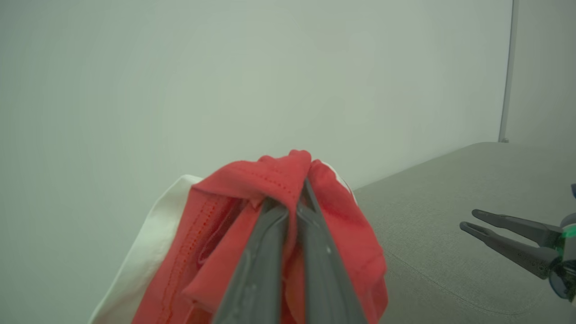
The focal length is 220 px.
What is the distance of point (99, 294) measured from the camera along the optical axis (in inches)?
20.15

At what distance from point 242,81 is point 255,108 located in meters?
0.073

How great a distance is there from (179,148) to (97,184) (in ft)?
0.604

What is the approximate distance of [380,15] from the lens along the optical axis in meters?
0.655

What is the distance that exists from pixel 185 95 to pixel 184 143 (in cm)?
11.2

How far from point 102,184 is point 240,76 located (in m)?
0.393

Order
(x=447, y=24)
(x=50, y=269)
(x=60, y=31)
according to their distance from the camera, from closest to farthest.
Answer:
(x=60, y=31), (x=50, y=269), (x=447, y=24)

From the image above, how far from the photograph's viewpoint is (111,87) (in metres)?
0.419

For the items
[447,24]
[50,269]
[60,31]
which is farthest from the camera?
[447,24]

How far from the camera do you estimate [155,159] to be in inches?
19.65

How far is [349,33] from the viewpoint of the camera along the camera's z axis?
2.064 feet

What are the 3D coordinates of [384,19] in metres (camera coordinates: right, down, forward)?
(0.299, -0.481, 0.666)

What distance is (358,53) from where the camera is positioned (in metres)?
0.670

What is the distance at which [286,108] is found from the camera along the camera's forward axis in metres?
0.623

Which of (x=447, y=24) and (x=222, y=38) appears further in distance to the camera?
(x=447, y=24)

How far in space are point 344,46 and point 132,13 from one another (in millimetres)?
529

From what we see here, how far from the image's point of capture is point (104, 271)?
0.509m

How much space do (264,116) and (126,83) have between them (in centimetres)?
31.3

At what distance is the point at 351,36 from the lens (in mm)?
636

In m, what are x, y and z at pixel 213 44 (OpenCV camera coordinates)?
(-0.169, -0.289, 0.482)

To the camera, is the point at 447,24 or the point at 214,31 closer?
the point at 214,31

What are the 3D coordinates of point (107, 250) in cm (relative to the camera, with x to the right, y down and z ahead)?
(-43.0, 18.3, 50.1)
